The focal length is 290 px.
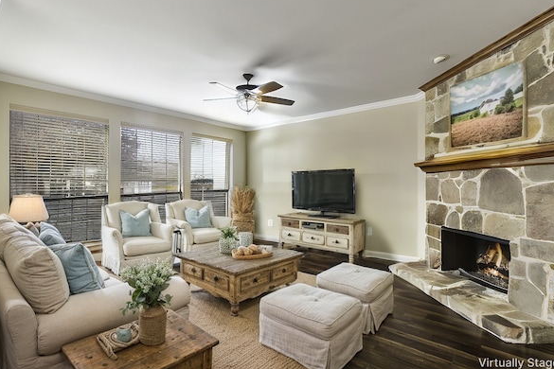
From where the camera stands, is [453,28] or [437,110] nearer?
[453,28]

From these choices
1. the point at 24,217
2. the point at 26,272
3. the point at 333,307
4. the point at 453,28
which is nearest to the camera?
the point at 26,272

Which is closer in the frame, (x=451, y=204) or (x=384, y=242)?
(x=451, y=204)

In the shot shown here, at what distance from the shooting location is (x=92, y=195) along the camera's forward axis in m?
4.49

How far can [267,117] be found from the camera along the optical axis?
5.83 m

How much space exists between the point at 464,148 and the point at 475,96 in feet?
1.84

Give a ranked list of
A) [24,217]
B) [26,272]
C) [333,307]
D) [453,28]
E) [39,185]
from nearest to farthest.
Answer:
[26,272], [333,307], [453,28], [24,217], [39,185]

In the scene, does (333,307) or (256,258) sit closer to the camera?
(333,307)

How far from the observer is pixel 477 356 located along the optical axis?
81.9 inches

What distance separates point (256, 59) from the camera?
314 centimetres

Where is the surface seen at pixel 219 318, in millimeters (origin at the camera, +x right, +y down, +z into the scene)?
(-532, 1243, 2697)

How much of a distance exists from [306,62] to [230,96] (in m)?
1.56

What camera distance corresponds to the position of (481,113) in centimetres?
305

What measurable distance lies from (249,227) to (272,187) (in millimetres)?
987

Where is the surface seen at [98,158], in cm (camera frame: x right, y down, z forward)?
(-274, -40, 455)

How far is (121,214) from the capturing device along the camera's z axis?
13.7 feet

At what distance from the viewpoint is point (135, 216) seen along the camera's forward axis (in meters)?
4.32

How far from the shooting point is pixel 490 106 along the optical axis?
9.63 feet

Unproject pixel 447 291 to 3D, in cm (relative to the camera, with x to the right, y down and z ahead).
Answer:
(177, 112, 297)

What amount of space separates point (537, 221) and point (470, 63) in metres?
1.77

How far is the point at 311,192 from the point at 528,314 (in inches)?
135

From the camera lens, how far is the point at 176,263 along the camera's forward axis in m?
4.60

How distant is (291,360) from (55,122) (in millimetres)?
4377
